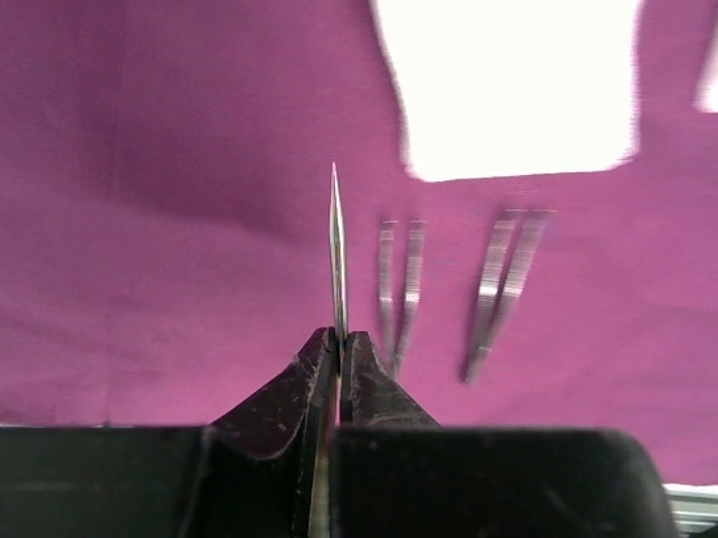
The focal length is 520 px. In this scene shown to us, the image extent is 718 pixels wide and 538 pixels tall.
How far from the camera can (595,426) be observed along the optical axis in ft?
0.901

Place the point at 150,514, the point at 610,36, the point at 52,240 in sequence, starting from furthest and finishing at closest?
the point at 52,240
the point at 610,36
the point at 150,514

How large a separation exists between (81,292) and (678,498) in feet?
1.407

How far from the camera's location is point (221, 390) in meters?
0.219

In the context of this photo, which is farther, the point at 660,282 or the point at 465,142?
the point at 660,282

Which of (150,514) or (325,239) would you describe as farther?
(325,239)

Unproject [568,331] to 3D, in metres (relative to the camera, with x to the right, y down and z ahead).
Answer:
(0.086, 0.026, 0.212)

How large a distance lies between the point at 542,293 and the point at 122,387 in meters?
0.171

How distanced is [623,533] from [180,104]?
12.8cm

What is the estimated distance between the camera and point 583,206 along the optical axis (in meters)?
0.163

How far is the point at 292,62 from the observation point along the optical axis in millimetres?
123

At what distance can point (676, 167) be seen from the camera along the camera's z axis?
15.5 cm

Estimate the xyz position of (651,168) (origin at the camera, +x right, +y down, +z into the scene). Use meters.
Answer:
(0.087, -0.030, 0.155)

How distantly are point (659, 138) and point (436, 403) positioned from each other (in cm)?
14.7

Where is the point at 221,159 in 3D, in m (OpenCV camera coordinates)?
(-0.037, -0.029, 0.140)

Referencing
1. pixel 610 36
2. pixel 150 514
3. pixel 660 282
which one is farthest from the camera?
pixel 660 282

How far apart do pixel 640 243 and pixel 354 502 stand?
0.178 meters

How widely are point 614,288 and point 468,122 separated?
10.4cm

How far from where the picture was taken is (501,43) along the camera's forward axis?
11.4cm

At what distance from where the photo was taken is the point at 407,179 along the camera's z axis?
15.0 cm

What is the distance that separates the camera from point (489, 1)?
10.7 cm

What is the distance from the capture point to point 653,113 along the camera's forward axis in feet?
0.462

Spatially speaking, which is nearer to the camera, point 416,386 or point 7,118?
point 7,118
